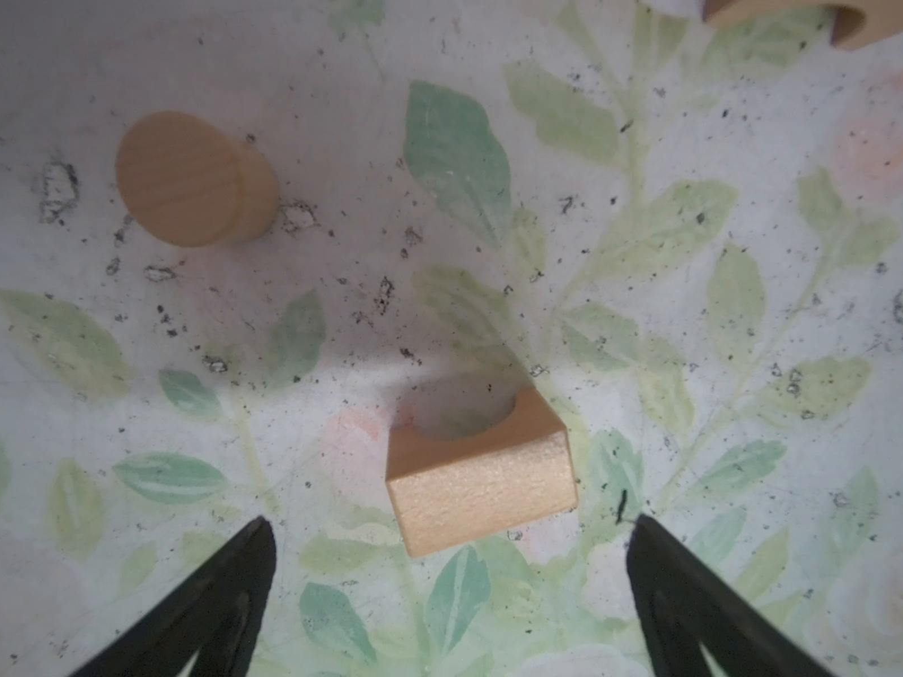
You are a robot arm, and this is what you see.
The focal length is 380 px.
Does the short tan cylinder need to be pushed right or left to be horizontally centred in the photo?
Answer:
right
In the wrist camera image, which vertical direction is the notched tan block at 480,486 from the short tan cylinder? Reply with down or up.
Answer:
down
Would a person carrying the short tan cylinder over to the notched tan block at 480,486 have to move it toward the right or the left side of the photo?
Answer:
right
